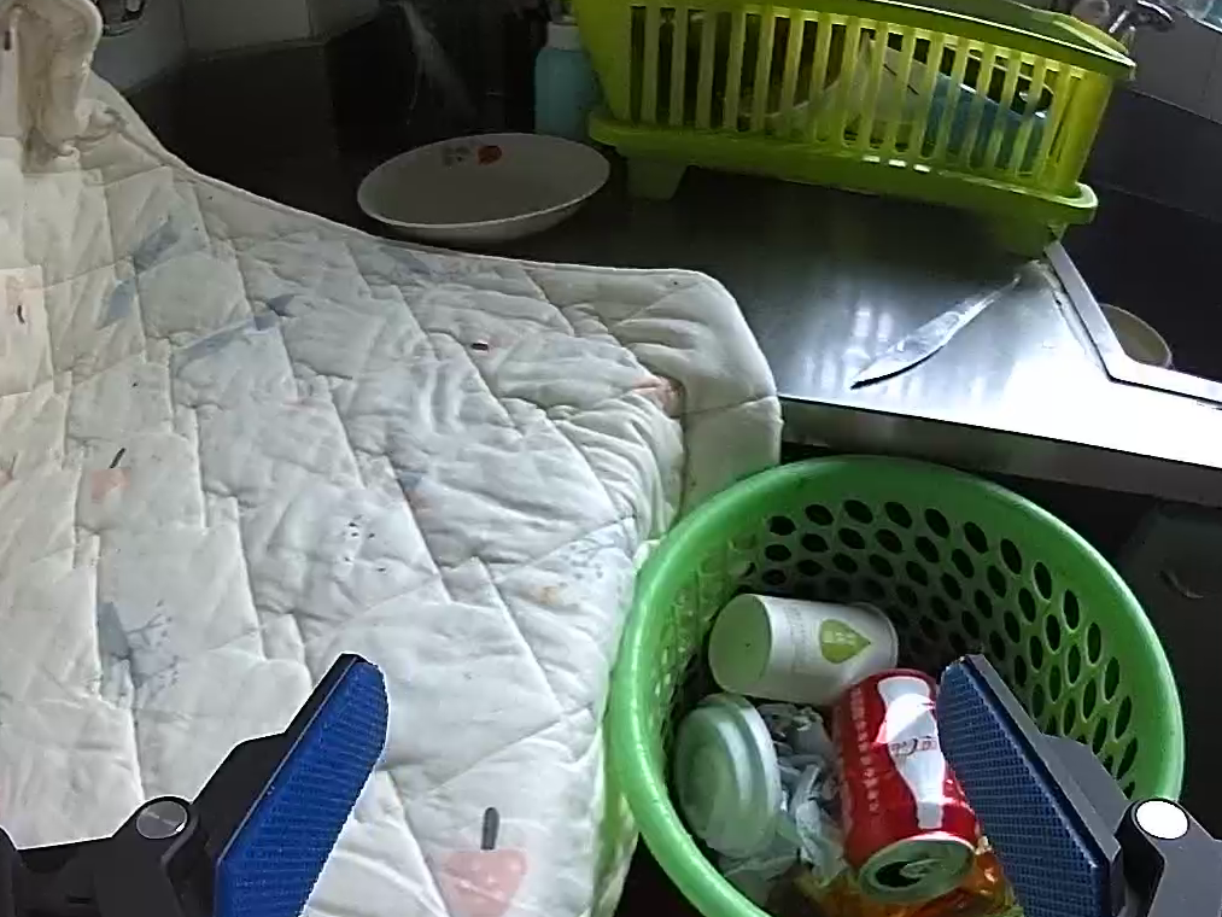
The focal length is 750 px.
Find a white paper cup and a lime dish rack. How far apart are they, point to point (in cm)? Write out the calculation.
White paper cup: at (802, 647), depth ≈ 36.5 cm
Lime dish rack: at (838, 104), depth ≈ 46.8 cm
Offset across the image ≈ 34.7 cm
Depth offset = 46.8 - 36.5 = 10.3 cm
Distance = √(offset across the image² + depth offset²) = √(34.7² + 10.3²) = 36.2 cm
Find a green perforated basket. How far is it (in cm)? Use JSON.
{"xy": [1116, 647], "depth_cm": 31.9}
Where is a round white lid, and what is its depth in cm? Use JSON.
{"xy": [726, 774], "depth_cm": 34.7}
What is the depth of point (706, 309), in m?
0.385
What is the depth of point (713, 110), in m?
0.487
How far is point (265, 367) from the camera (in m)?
0.362
